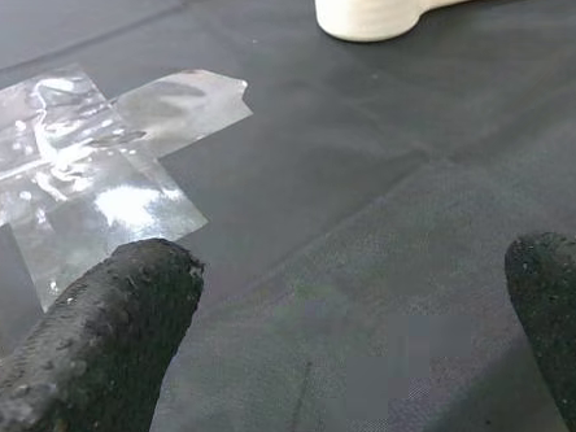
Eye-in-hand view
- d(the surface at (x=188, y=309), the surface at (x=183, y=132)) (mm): 154
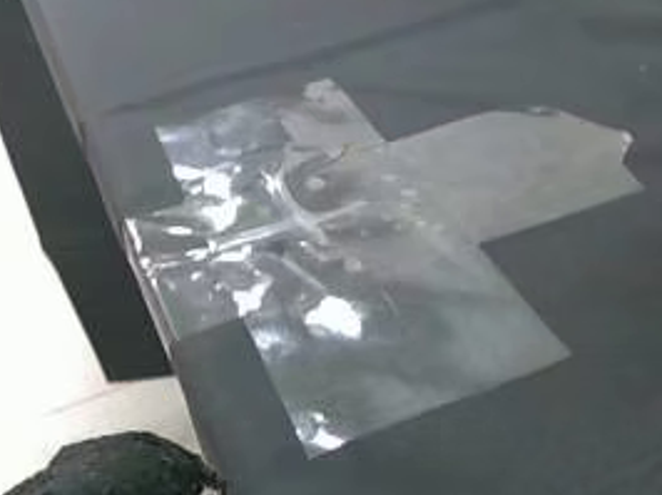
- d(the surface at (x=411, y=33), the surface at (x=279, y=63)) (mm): 47
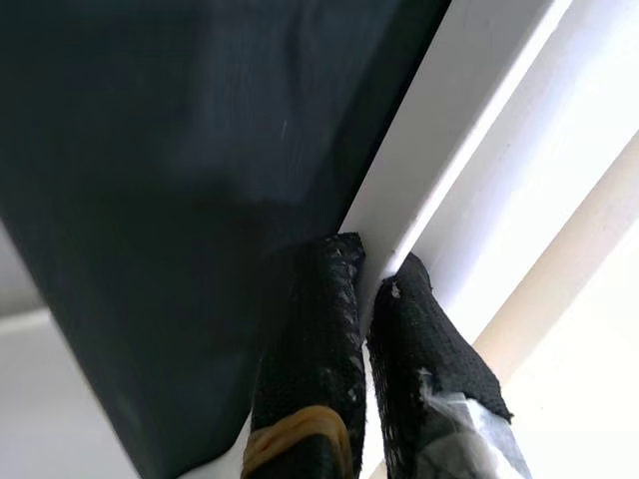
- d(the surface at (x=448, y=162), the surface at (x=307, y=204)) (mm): 38
